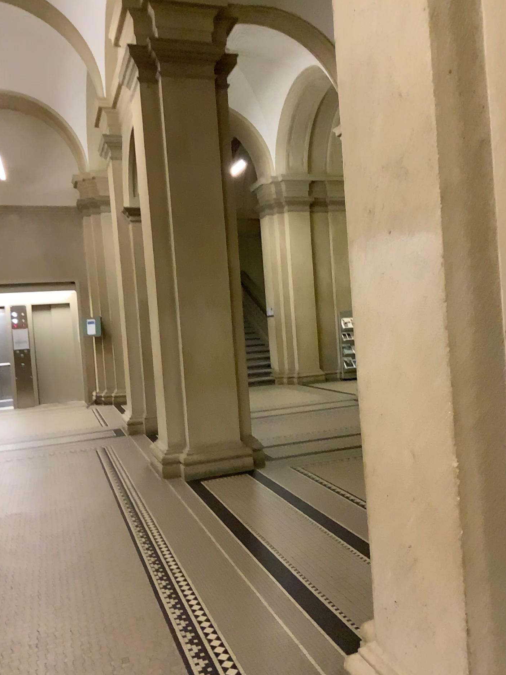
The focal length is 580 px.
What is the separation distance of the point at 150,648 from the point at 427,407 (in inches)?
72.5

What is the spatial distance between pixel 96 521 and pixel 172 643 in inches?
74.9

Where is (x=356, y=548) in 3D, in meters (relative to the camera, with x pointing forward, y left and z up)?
(3.65, -0.65, -1.33)

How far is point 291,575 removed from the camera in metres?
3.31

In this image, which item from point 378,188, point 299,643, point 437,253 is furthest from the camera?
point 299,643

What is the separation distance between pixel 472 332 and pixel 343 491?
337 centimetres

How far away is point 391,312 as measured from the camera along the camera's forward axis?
73.2 inches

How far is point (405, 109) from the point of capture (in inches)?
66.9

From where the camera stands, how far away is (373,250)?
193 centimetres

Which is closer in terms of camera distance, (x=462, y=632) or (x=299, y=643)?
(x=462, y=632)

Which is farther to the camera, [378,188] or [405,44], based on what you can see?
[378,188]

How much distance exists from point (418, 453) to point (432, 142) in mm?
919

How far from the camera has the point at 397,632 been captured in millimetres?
1971

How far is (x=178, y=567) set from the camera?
3520 mm

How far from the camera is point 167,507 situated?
4654 mm

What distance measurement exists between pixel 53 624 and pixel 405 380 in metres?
2.28

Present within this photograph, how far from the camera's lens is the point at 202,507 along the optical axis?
4.62m

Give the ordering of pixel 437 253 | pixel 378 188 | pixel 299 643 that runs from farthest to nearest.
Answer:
pixel 299 643 > pixel 378 188 > pixel 437 253

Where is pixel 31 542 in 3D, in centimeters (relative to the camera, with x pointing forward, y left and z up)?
(405, 156, -144)

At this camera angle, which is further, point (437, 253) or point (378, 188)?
point (378, 188)

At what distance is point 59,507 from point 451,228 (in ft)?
13.8

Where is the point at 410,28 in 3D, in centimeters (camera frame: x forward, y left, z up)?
(165, -45, 89)

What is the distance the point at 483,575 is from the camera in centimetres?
163
